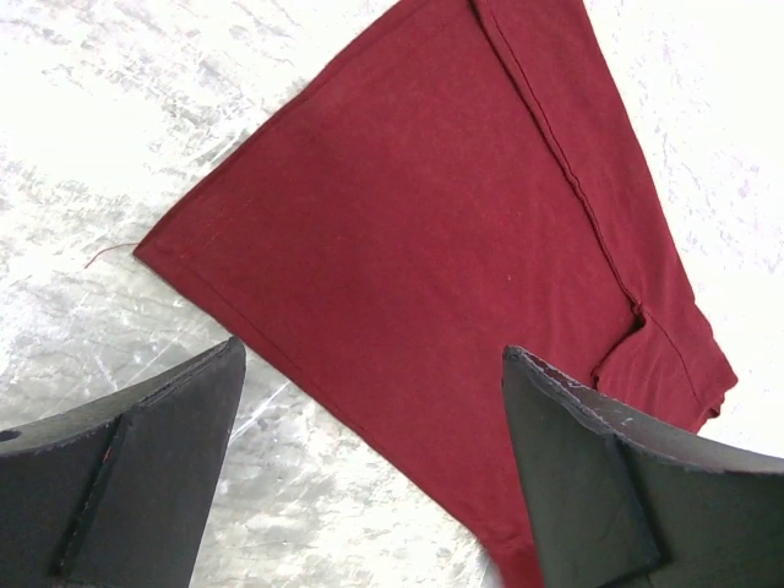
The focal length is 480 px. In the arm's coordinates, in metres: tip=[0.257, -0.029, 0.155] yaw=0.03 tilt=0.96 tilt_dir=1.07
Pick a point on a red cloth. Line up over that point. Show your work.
Red cloth: pixel (447, 205)
Where the gripper would land: (230, 307)
Error right in the picture ~ 0.153 m
Error up in the picture ~ 0.065 m
Picture right, in the arm's axes = (cos(yaw), sin(yaw)) = (cos(0.03), sin(0.03)) = (1.000, 0.030)
Picture up, in the arm's axes = (-sin(yaw), cos(yaw)) = (-0.030, 1.000)
Move = error right * picture right + error up * picture up = 0.153 * (1.000, 0.030) + 0.065 * (-0.030, 1.000) = (0.151, 0.070) m
Target = tip + move = (0.257, -0.029) + (0.151, 0.070) = (0.408, 0.041) m
Length of the move = sqrt(0.151**2 + 0.070**2) = 0.166 m
Lined up before the move (within 0.02 m)? 0.166 >= 0.02, so no
